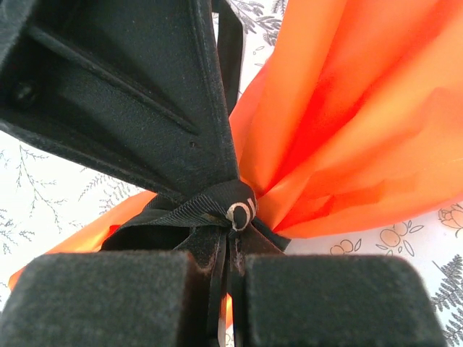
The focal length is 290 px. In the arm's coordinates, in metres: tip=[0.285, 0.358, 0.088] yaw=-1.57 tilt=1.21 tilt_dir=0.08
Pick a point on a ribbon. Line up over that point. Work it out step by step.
Ribbon: pixel (218, 207)
Spot straight below the gripper: (229, 208)
Offset right in the picture ≈ 0.009 m (as if seen from straight overhead; perspective puts the point's pixel left of the landing spot)
Offset up in the picture ≈ -0.011 m
Picture right, in the arm's axes = (cos(yaw), sin(yaw)) = (cos(-1.57), sin(-1.57)) = (0.001, -1.000)
Picture up, in the arm's axes = (-sin(yaw), cos(yaw)) = (1.000, 0.001)
Move = offset right × picture right + offset up × picture up = 0.009 × (0.001, -1.000) + (-0.011) × (1.000, 0.001) = (-0.011, -0.009) m
Goal = tip + move = (0.285, 0.358) + (-0.011, -0.009) = (0.274, 0.349) m
Length of the move = √((-0.011)² + (-0.009)²) = 0.014 m
Lined up before the move (within 0.02 m)? 0.014 < 0.02, so yes
